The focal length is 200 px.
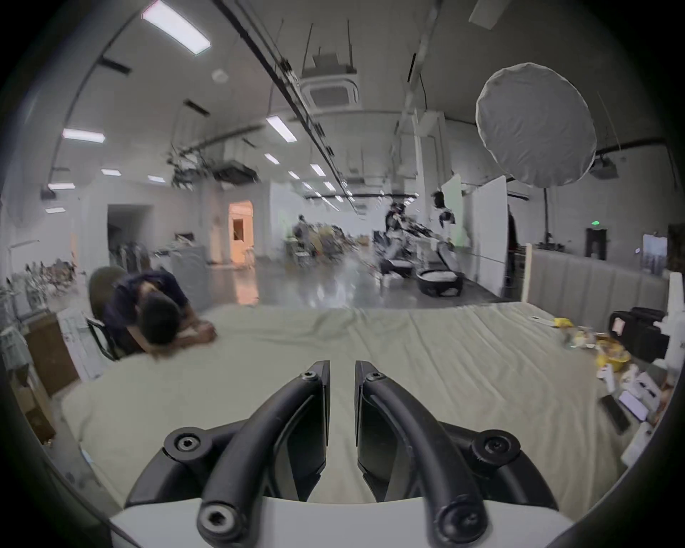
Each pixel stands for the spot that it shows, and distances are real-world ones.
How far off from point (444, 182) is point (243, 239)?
6.884 metres

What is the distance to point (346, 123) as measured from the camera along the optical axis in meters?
5.534

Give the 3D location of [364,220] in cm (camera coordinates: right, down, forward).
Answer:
(75.3, -192.7, 699.4)

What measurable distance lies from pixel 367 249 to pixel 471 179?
4421 mm

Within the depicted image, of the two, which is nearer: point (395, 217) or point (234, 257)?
point (395, 217)

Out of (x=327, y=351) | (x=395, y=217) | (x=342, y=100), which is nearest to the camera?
(x=327, y=351)

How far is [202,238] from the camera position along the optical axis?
6.067 metres

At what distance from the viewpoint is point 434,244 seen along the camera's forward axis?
2.859m

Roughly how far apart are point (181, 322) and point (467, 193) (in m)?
4.591

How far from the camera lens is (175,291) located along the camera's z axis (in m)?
0.779

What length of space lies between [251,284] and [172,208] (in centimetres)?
459.1

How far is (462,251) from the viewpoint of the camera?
151.18 inches

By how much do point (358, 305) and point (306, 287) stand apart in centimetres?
141.1

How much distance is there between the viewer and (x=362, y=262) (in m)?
6.209

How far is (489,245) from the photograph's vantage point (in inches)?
106.19

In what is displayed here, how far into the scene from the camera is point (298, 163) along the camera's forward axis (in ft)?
21.854

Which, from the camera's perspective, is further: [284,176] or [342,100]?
[284,176]

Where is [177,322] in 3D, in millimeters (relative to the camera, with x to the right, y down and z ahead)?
(-703, 204, 664)

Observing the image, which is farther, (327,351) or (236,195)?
(236,195)

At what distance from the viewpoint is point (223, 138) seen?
4162 millimetres

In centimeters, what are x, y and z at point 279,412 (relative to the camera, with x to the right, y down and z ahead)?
(-2.3, 5.1, 6.1)

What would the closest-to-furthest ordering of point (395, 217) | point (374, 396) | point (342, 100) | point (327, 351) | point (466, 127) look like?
point (374, 396) → point (327, 351) → point (342, 100) → point (395, 217) → point (466, 127)

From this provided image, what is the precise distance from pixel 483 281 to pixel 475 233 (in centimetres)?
94.4
